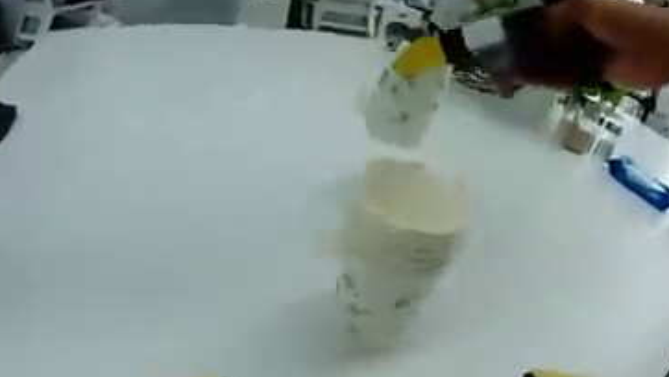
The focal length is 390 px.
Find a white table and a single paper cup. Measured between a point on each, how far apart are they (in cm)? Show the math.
White table: pixel (128, 220), depth ≈ 29.6 cm
Single paper cup: pixel (407, 97), depth ≈ 33.2 cm
Difference in the image plane ≈ 27.0 cm
Depth difference = 33.2 - 29.6 = 3.6 cm
Total distance = √(difference in the image plane² + depth difference²) = √(27.0² + 3.6²) = 27.2 cm
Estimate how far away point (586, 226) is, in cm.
49.9
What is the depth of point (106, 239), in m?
0.27
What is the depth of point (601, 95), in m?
0.71
